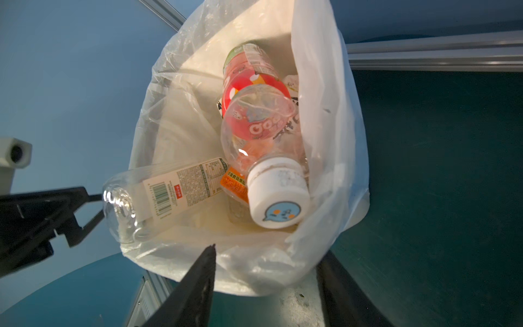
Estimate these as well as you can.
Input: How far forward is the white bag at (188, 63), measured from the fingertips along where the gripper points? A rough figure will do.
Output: about 0.20 metres
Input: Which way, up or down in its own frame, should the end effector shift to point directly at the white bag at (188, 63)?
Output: up
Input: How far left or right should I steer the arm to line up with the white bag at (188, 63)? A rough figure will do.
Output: 0.10 metres to the left
